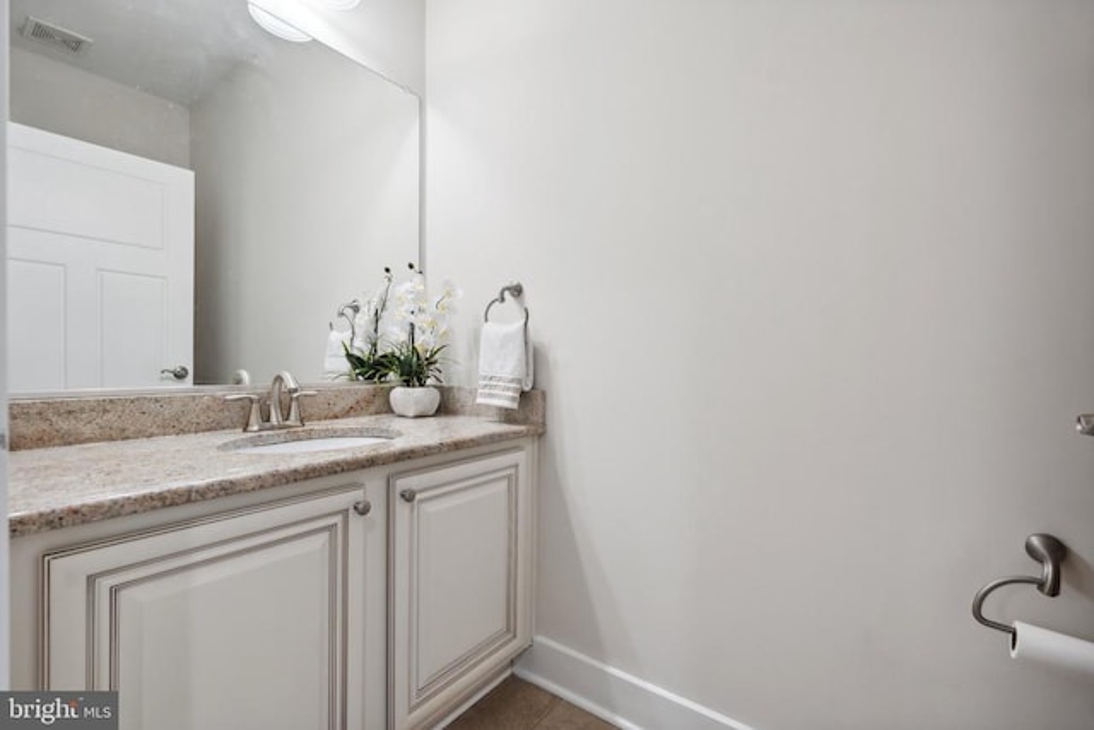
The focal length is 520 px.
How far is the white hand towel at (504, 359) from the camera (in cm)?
153.8
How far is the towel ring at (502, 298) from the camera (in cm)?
162.8
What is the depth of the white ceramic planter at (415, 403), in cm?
169.2
